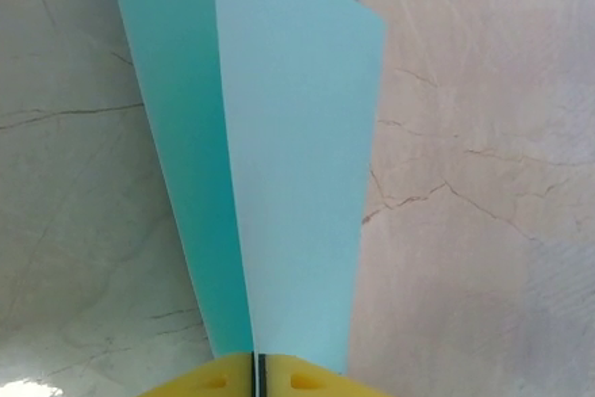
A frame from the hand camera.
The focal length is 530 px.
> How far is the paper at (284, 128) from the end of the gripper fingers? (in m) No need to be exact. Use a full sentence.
The paper at (284, 128) lies roughly 0.07 meters from the fingertips.
